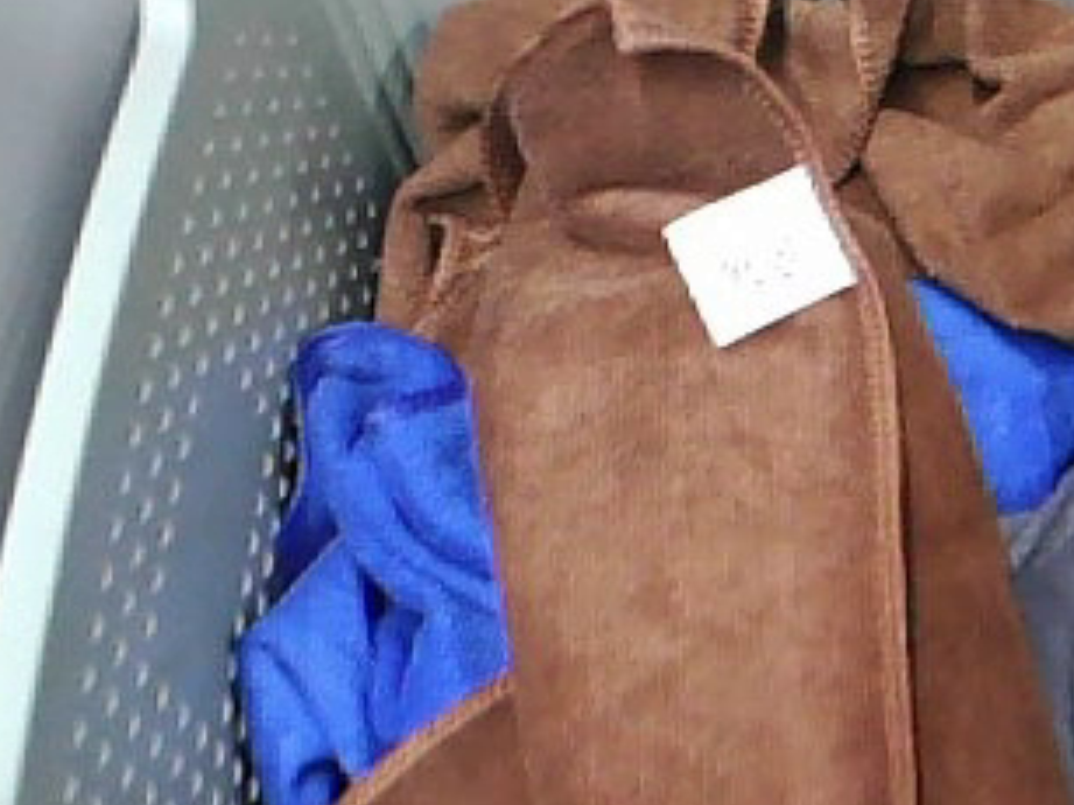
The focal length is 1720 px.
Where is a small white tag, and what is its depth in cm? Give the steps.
Position in the image: (757, 253)
Edge pixels: (732, 196), (787, 313)
Size in the image = sqrt((787 - 732)^2 + (313 - 196)^2) = 129 px
True size: about 2.6 cm
Distance from the camera = focal length * true size / size in the image = 1720 * 2.6 / 129 = 34.7 cm
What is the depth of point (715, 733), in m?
0.32
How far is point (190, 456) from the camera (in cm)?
35.7
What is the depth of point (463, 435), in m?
0.39
